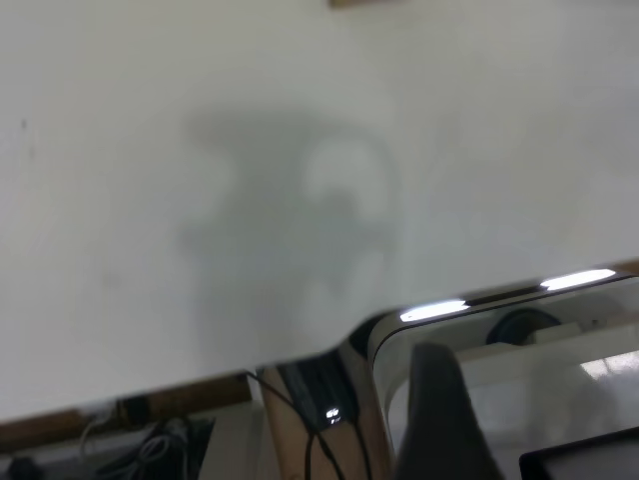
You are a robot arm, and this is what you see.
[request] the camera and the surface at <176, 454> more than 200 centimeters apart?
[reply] No
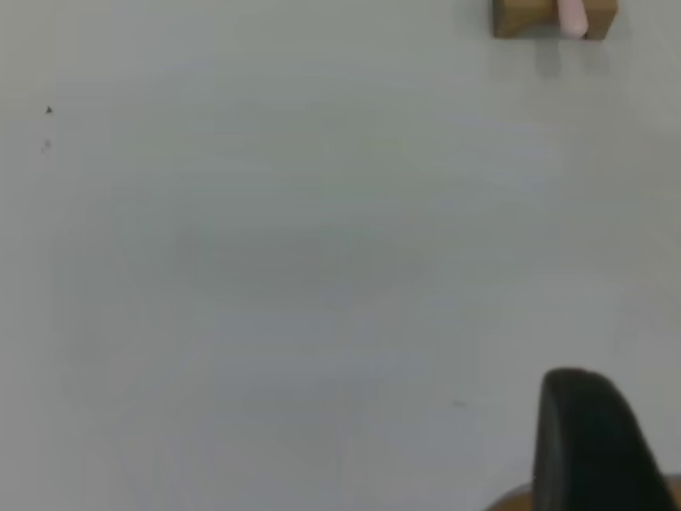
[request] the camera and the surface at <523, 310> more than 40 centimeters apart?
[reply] Yes
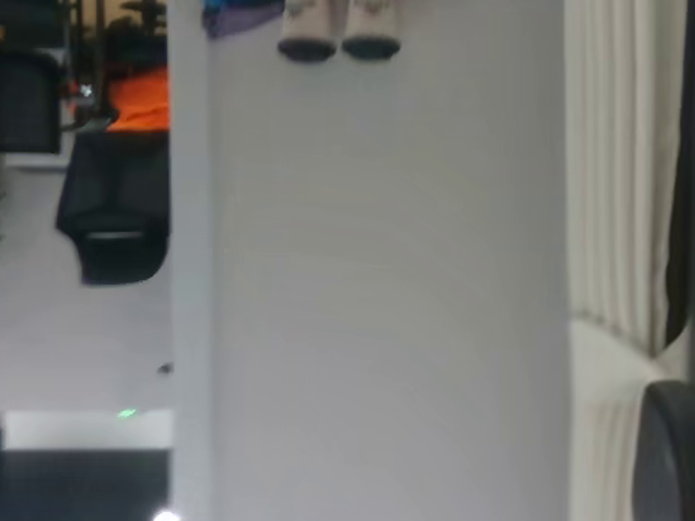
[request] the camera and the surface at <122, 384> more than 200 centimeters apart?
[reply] Yes
